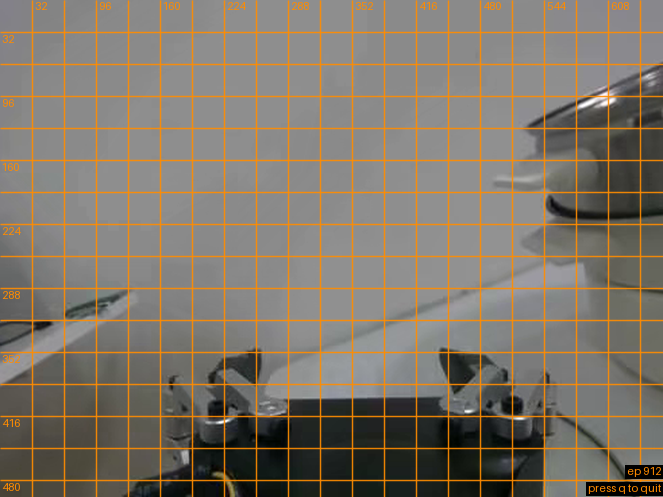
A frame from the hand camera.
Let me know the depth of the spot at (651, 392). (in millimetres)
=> 336mm
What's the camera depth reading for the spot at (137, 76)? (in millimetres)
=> 651mm
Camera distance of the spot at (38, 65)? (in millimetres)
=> 655mm
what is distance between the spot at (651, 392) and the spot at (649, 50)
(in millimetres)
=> 506mm
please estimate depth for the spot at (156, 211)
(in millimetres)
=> 688mm
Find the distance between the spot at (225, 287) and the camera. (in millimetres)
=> 705mm
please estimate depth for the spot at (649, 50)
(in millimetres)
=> 608mm
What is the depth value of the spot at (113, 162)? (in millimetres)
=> 677mm
